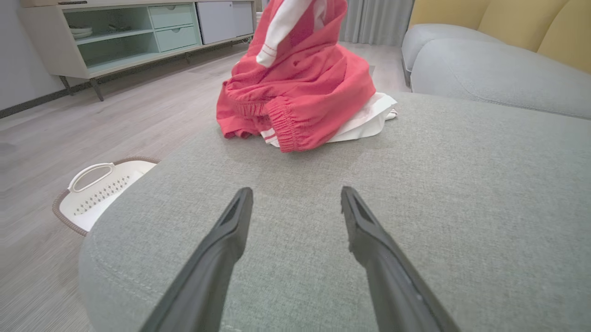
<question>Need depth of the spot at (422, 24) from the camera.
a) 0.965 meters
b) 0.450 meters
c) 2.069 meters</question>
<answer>c</answer>
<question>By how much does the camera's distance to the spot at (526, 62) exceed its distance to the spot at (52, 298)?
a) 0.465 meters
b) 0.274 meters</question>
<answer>b</answer>
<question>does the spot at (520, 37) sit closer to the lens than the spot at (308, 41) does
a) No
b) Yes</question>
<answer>a</answer>
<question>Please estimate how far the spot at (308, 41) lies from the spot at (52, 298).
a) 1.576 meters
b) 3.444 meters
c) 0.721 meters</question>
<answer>c</answer>
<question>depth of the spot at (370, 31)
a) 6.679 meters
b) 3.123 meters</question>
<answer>b</answer>
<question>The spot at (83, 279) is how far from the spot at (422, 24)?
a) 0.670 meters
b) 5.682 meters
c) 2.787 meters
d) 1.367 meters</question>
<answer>c</answer>
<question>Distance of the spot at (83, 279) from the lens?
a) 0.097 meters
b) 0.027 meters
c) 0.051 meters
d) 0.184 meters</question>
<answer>d</answer>
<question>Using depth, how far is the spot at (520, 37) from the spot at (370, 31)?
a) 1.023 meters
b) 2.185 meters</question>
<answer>b</answer>
